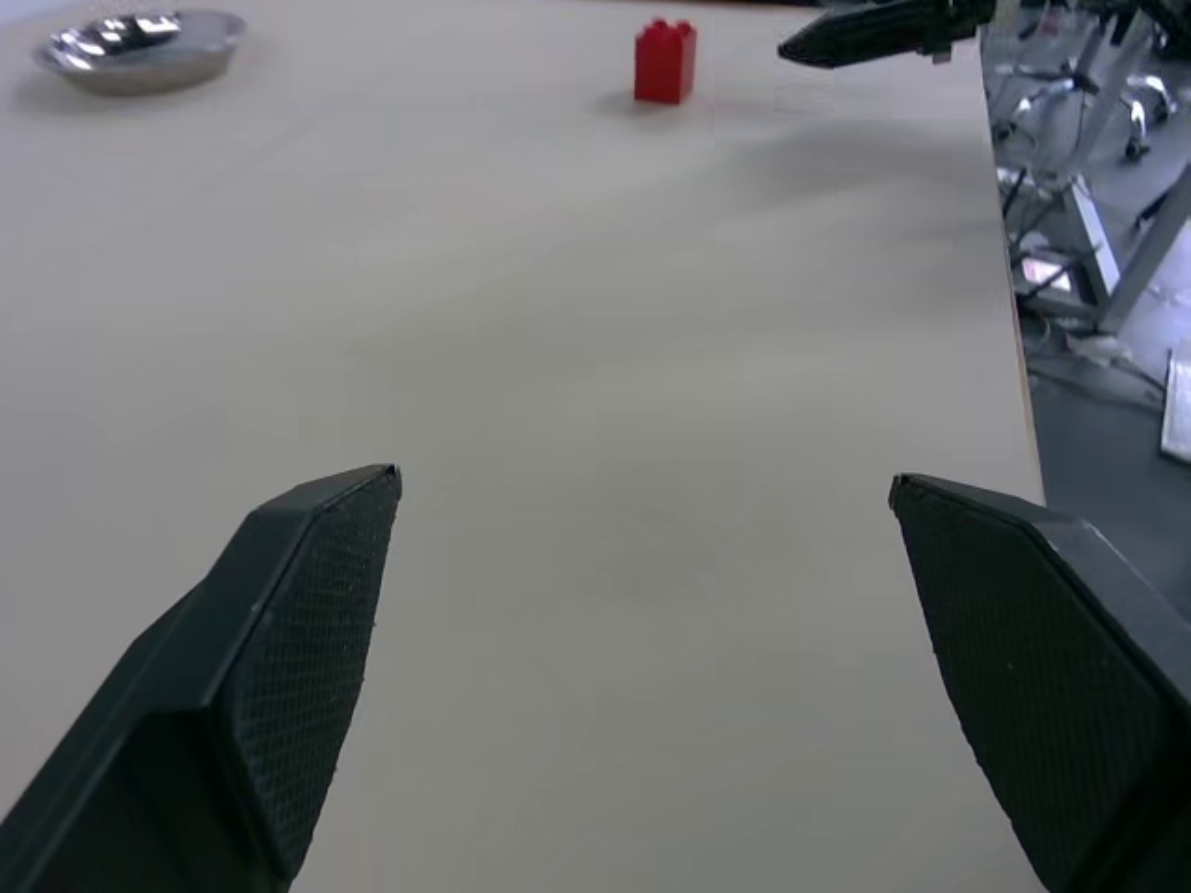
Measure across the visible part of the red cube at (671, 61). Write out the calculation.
Actual span ≈ 4.0 cm
Opposite edges: (636, 60), (695, 63)
Span in pixels = √((695 − 636)² + (63 − 60)²) = 59 px
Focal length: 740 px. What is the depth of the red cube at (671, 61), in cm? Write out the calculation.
Depth = focal length × actual span / span in pixels = 740 × 4.0 / 59 = 50.2 cm
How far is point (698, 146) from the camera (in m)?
0.43
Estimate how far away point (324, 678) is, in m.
0.07
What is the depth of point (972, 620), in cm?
8.0
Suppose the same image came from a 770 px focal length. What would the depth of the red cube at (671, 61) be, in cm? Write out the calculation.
Depth = focal length × actual span / span in pixels = 770 × 4.0 / 59 = 52.2 cm
